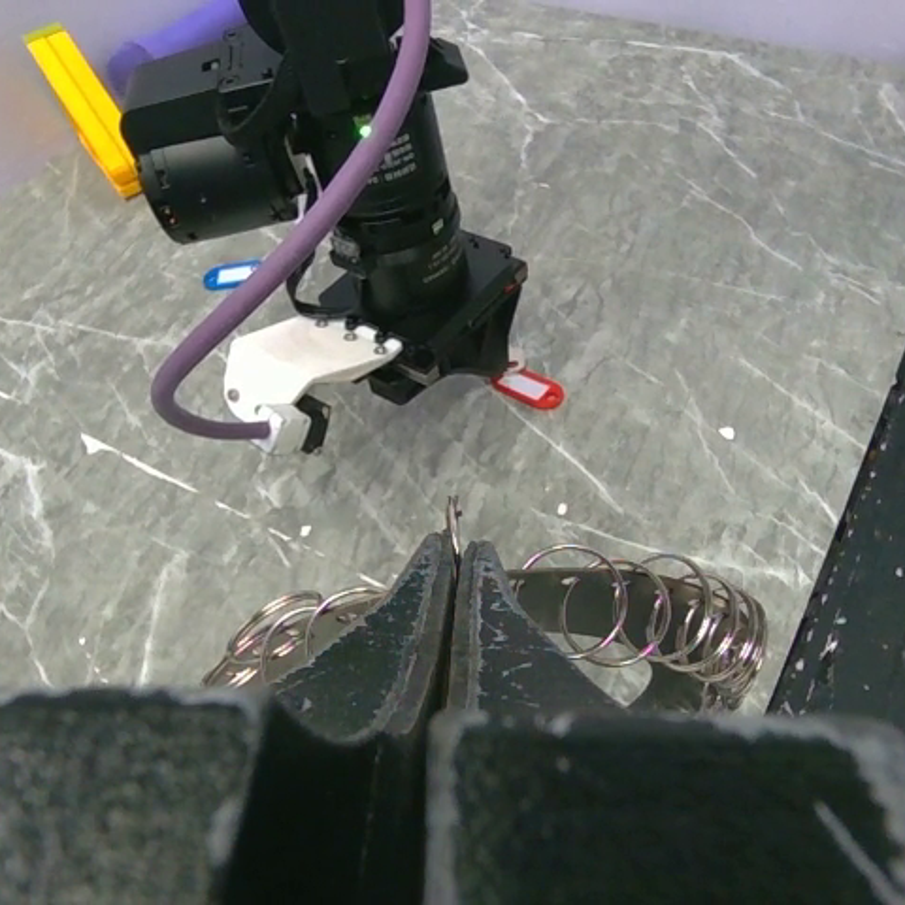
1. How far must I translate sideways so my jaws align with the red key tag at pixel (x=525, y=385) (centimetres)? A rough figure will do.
Roughly 2 cm right.
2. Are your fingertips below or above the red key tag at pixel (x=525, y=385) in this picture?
The fingertips appear below the red key tag at pixel (x=525, y=385) in the picture.
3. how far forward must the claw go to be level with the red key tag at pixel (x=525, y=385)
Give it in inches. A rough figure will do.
Around 10 in to go.
